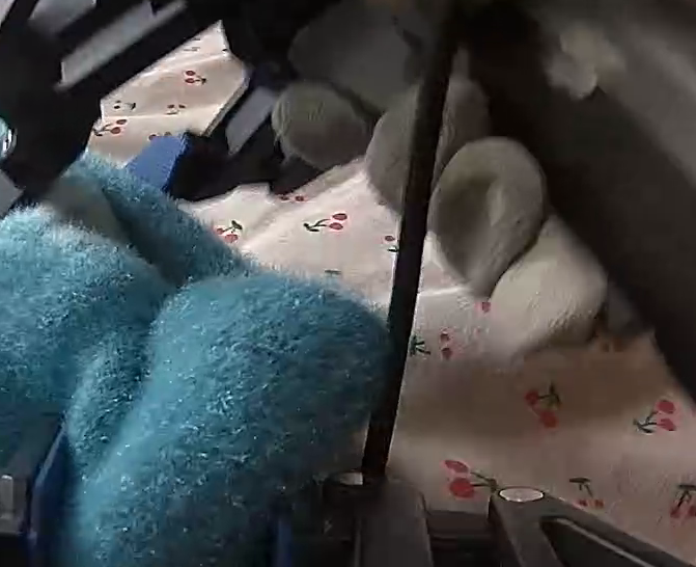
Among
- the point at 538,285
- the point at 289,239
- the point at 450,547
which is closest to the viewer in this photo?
the point at 450,547

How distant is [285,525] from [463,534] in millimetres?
24

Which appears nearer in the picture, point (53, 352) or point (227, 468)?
point (227, 468)

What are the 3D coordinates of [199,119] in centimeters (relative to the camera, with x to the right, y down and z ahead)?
(-7.7, -8.7, 39.9)

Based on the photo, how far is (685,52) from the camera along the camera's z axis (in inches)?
4.19

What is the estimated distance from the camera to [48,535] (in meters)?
0.103

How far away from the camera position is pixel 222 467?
0.105 metres

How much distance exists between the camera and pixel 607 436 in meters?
0.223

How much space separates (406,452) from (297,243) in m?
0.111

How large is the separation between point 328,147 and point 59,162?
69mm

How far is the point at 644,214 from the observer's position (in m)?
0.110

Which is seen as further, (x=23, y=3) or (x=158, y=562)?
(x=23, y=3)

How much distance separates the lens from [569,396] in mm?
232

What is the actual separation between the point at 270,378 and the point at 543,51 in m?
0.066

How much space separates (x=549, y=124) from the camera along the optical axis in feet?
0.386

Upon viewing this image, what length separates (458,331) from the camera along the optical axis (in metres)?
0.240

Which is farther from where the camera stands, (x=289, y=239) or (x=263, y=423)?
(x=289, y=239)

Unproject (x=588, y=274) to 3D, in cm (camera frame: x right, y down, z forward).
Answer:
(3.8, -0.1, 11.6)

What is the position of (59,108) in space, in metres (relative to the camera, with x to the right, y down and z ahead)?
(-0.065, -0.040, 0.165)

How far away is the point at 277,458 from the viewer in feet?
0.350

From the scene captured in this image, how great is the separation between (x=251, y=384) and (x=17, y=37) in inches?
3.76

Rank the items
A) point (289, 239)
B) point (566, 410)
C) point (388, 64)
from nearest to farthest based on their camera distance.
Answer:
1. point (388, 64)
2. point (566, 410)
3. point (289, 239)

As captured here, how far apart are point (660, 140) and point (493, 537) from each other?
0.060 m
